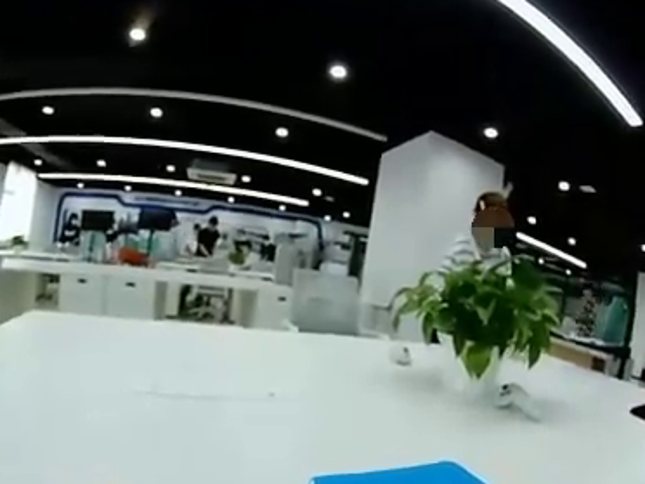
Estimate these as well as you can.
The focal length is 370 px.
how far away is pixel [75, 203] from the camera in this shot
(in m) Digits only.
5.151
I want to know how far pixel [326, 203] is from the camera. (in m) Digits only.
5.418
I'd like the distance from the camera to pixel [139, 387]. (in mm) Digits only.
498
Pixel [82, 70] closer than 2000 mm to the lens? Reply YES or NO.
NO
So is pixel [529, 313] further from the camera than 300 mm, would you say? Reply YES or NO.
YES
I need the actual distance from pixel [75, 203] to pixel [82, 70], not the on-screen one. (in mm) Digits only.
3097
